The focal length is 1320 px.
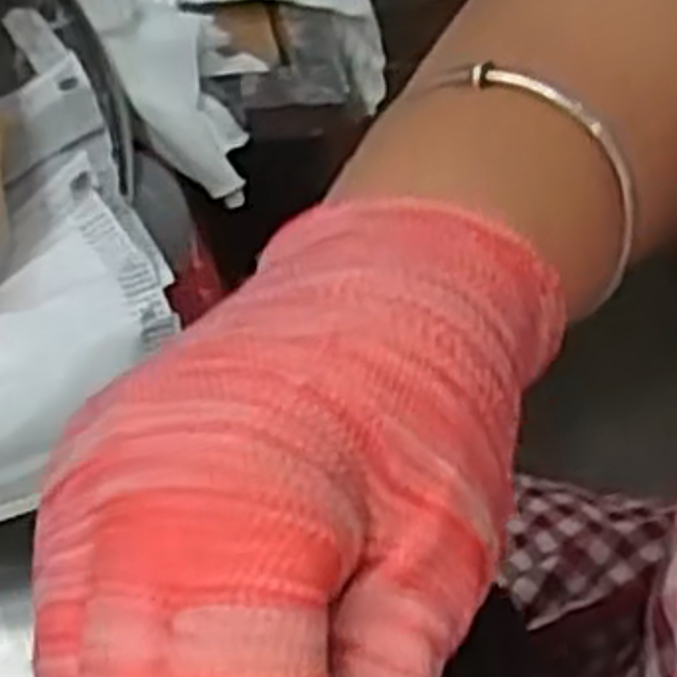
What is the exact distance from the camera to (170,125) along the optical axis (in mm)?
477

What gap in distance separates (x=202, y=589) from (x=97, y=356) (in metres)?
0.197

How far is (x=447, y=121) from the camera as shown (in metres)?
0.283

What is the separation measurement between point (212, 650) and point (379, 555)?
0.111ft

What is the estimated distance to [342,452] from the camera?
0.194m

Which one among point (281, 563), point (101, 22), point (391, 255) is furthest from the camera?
point (101, 22)

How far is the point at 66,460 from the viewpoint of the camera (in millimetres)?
213

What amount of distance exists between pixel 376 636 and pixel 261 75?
1.119 ft

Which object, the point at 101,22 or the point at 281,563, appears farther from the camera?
the point at 101,22

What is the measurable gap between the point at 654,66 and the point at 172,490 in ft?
0.608

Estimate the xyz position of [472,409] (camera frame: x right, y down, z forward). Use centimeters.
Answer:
(2.1, 1.1, 21.2)

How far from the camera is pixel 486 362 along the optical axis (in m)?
0.220

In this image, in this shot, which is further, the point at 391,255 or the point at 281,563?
the point at 391,255

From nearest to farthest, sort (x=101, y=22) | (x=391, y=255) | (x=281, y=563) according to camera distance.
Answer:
(x=281, y=563) → (x=391, y=255) → (x=101, y=22)

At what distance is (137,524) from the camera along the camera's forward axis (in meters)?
0.192

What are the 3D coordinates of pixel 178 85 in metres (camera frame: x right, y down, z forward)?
(-0.059, -0.093, 0.483)

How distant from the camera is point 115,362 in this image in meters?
0.375

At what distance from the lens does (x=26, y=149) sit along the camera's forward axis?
17.54 inches

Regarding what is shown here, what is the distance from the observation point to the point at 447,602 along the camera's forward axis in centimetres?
20.9

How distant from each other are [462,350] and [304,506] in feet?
0.143

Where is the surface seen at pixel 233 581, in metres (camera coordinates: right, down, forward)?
(-0.015, 0.033, 0.182)

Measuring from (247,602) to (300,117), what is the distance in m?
0.339
